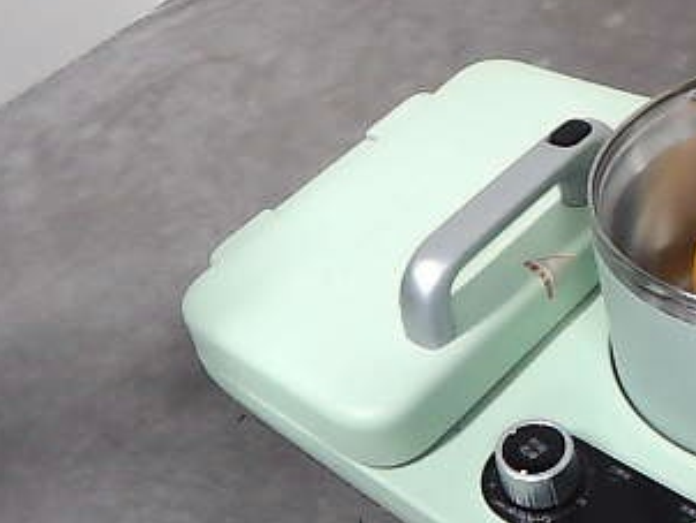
Judging from the image, how far is pixel column 339, row 210 from pixel column 630, row 413? In mm, please. Answer: about 191 mm
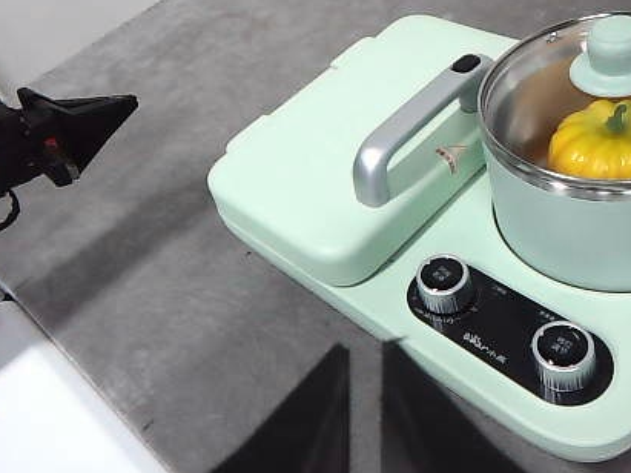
Judging from the image, how far is the pumpkin at column 614, row 138 from pixel column 85, row 151? In mm, please. Answer: about 381 mm
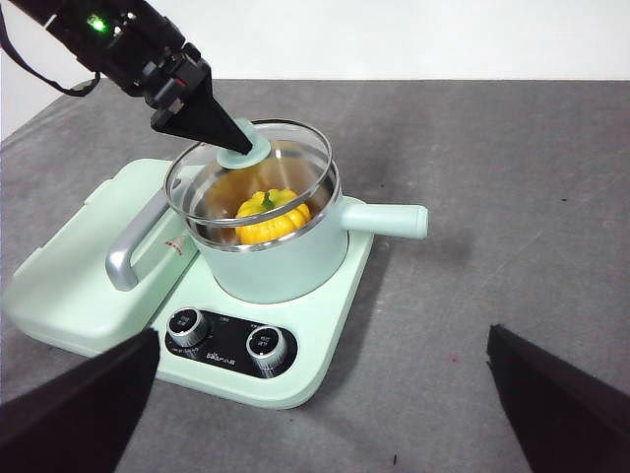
Judging from the image, how far is the pumpkin at column 273, row 223 from the small steamer at column 276, row 261? In mm, please. Answer: about 35 mm
